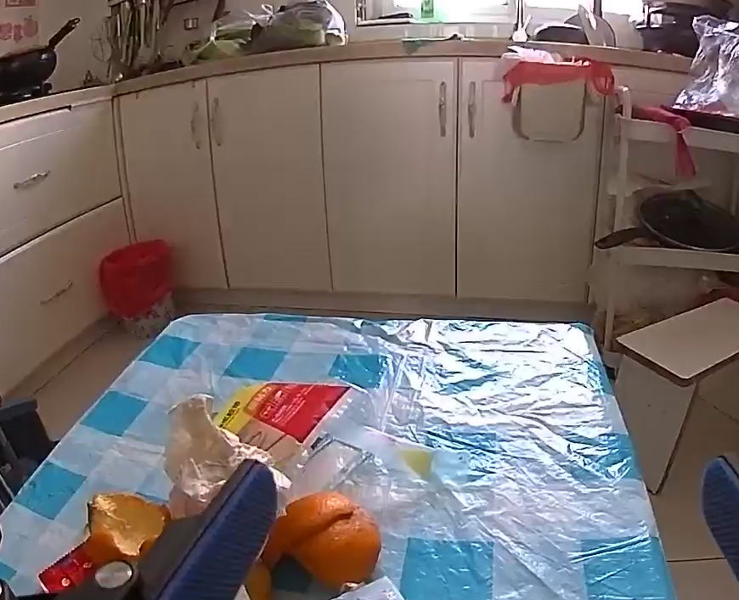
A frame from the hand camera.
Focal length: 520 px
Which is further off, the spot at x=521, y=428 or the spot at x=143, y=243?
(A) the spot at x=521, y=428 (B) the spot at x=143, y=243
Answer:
B
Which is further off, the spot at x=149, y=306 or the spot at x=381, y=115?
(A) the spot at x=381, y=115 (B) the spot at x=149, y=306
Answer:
B
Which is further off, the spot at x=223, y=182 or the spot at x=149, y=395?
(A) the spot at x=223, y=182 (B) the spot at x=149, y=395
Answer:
A
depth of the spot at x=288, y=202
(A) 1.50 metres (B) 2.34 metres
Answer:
A
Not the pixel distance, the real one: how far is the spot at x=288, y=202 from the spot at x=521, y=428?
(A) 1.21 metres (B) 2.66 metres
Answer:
A
